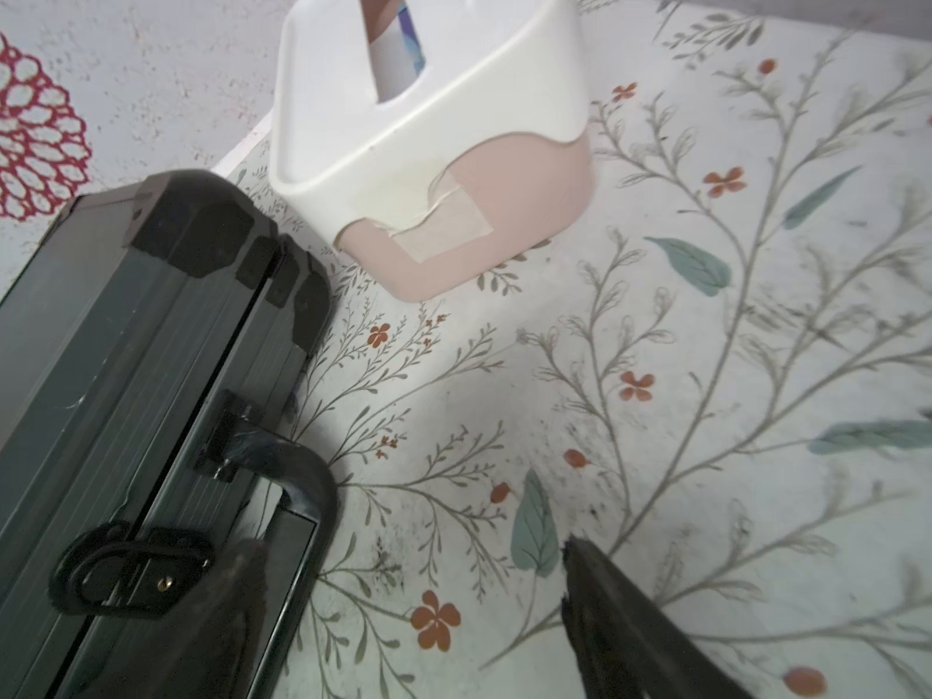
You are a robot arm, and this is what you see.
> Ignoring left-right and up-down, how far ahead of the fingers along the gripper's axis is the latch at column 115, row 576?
Approx. 3.8 centimeters
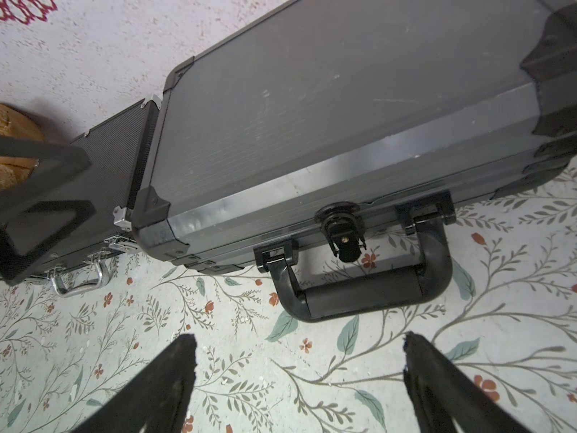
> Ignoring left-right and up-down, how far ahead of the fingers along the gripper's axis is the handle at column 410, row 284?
Approx. 7.5 centimeters
